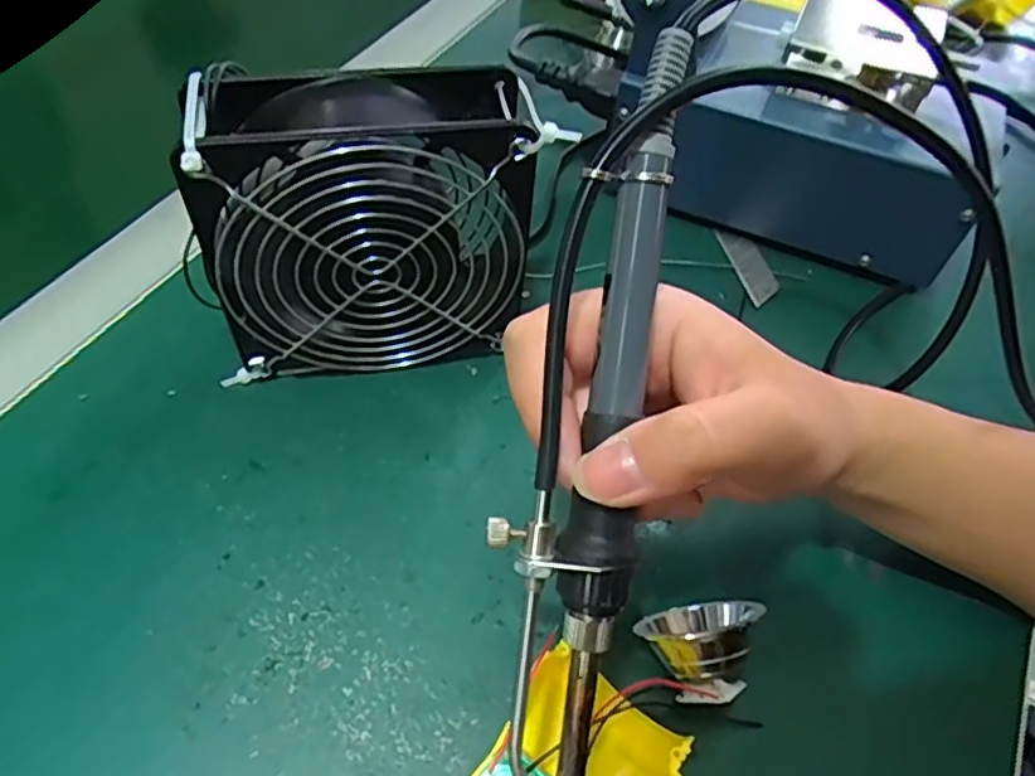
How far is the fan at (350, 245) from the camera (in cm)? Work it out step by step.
Opposite edges: (180, 134), (581, 134)
Real span ≈ 16.1 cm
Span in the image = 581 - 180 = 401 px
Focal length ≈ 740 px
Distance from the camera = focal length · real span / span in the image = 740 · 16.1 / 401 = 29.7 cm
